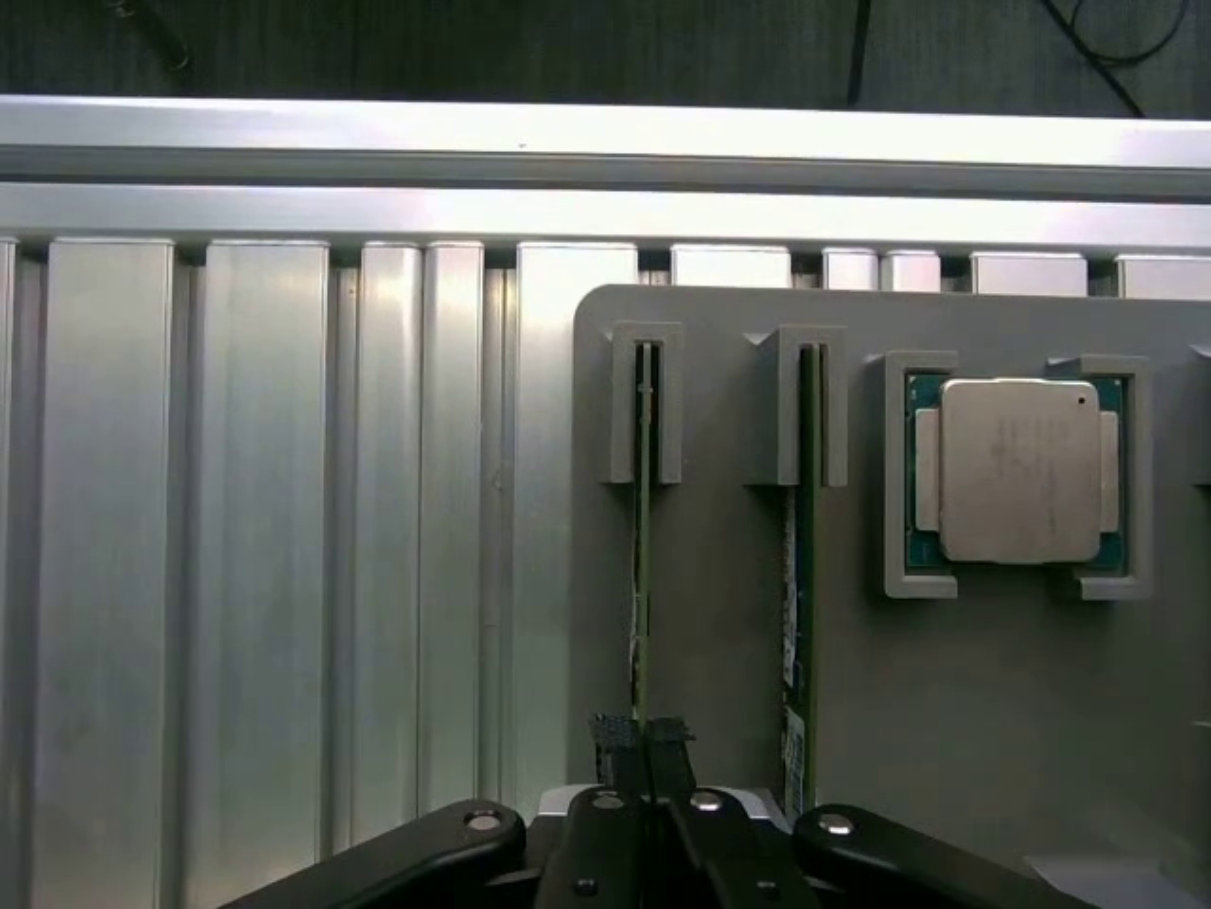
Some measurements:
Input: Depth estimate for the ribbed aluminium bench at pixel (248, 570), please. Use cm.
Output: 18.8 cm
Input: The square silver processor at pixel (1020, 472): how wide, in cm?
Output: 3.8 cm
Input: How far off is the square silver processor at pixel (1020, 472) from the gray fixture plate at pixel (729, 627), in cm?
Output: 7.7 cm
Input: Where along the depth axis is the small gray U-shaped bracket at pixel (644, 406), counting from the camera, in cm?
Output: 16.2 cm
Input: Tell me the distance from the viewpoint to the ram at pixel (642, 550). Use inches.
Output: 6.3 in
